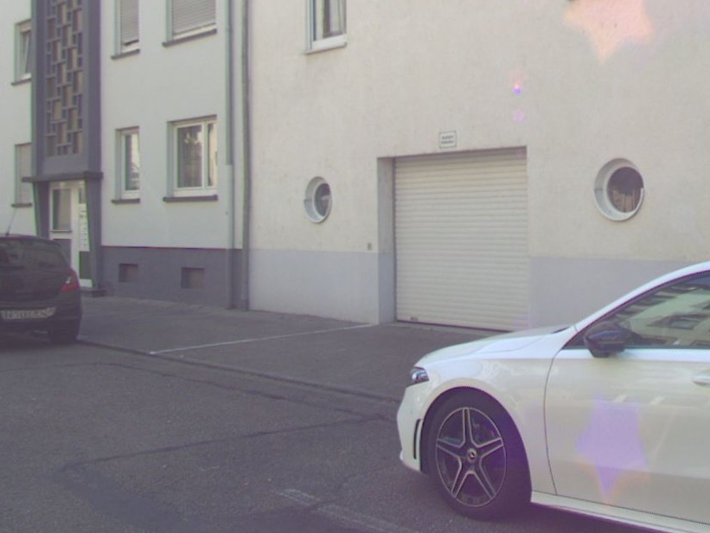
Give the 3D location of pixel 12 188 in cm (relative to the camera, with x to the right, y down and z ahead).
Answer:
(-787, -185, 2193)

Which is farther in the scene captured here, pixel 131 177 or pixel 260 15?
pixel 131 177

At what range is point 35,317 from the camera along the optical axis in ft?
39.3

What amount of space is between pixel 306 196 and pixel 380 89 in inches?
88.3

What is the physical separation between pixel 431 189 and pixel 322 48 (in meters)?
2.96

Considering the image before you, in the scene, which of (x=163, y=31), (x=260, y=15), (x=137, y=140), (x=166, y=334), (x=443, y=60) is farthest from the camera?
(x=137, y=140)

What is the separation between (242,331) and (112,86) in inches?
307

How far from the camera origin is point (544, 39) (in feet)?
31.9

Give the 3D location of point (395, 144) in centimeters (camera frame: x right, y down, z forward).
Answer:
(56, -162, 1179)

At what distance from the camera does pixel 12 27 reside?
2182 cm

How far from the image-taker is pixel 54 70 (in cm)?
2009

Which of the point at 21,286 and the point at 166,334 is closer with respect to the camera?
the point at 21,286

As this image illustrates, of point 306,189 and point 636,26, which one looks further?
point 306,189

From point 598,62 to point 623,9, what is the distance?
2.07ft

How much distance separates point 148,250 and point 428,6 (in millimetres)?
8137

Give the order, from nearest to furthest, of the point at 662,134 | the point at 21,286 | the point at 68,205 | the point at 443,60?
1. the point at 662,134
2. the point at 443,60
3. the point at 21,286
4. the point at 68,205

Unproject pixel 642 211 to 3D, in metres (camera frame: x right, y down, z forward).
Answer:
(3.05, -0.55, 8.82)

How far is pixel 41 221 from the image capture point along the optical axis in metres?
20.5

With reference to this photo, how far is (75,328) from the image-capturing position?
1255 centimetres

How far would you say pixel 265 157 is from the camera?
14188 mm

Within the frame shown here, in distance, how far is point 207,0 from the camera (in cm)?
1549

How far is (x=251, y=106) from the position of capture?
14434mm

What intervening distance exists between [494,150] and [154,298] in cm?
846
